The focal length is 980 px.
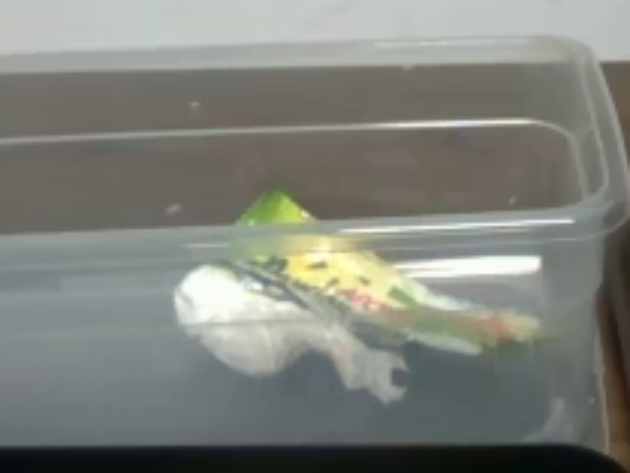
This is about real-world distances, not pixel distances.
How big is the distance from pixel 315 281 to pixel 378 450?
0.051 m

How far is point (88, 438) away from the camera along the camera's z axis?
0.328 meters

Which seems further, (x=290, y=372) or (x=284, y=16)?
(x=284, y=16)

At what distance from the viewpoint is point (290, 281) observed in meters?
0.282

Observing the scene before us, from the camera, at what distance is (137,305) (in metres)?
0.292

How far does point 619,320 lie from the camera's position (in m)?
0.361

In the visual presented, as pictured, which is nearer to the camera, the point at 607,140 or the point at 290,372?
the point at 607,140

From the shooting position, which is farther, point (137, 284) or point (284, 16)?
point (284, 16)

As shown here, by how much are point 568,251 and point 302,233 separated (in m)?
0.072

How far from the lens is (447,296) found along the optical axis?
0.927ft

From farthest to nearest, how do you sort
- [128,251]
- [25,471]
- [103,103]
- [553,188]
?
[103,103], [553,188], [25,471], [128,251]

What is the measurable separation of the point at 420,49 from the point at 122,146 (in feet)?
0.431

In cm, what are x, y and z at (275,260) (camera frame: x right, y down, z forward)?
(-0.9, 0.6, 27.7)

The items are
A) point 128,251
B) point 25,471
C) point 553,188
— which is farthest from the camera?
point 553,188

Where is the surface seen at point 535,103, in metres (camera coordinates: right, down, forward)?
(0.082, -0.050, 0.360)

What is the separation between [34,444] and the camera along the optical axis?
330mm

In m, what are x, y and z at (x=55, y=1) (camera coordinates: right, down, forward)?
(-0.146, -0.138, 0.620)

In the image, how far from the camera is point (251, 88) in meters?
0.396

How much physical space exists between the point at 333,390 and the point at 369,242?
6.2 cm

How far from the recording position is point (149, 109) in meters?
0.411

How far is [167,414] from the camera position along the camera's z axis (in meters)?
0.319

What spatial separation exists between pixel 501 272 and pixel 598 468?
2.37 inches

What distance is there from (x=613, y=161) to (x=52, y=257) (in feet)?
0.509
